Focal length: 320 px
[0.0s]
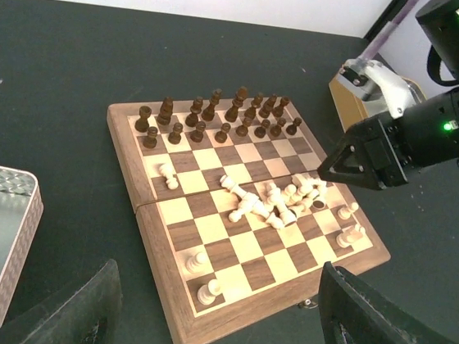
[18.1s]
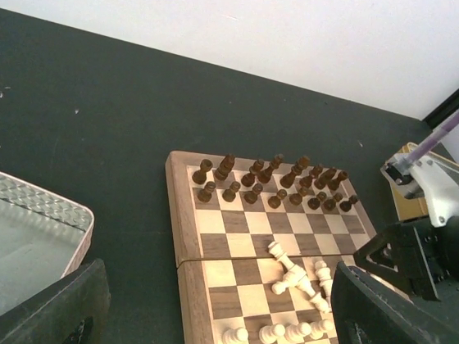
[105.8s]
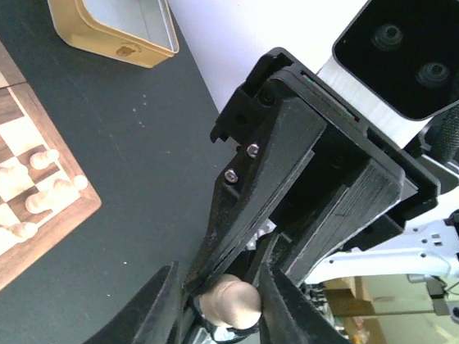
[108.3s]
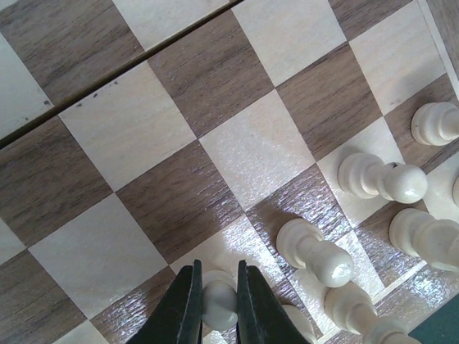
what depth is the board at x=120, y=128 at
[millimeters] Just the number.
96
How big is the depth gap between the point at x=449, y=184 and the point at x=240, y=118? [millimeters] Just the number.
24
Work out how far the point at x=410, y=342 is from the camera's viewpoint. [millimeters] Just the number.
92
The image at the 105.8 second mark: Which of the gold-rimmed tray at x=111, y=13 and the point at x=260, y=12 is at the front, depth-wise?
gold-rimmed tray at x=111, y=13
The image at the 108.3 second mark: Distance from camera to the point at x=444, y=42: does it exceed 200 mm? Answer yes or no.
no
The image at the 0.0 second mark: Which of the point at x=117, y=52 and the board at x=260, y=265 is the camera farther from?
point at x=117, y=52
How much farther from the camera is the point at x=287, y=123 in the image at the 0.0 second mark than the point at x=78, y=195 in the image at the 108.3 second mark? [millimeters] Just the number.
397
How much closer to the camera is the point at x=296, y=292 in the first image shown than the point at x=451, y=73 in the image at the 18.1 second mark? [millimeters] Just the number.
441
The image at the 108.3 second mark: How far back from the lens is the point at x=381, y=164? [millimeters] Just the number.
103
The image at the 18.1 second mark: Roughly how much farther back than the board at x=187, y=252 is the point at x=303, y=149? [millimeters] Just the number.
233
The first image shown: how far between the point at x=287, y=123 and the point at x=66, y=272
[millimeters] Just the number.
354
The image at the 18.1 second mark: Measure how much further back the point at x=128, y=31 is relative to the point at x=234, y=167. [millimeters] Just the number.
141
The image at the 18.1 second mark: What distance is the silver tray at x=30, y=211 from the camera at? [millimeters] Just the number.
304
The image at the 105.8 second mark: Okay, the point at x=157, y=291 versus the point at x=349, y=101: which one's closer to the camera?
point at x=157, y=291
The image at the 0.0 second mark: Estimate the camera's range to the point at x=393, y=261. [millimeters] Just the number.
443
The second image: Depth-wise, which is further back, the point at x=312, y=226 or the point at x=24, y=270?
point at x=312, y=226
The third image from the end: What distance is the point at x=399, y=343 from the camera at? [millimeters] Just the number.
62
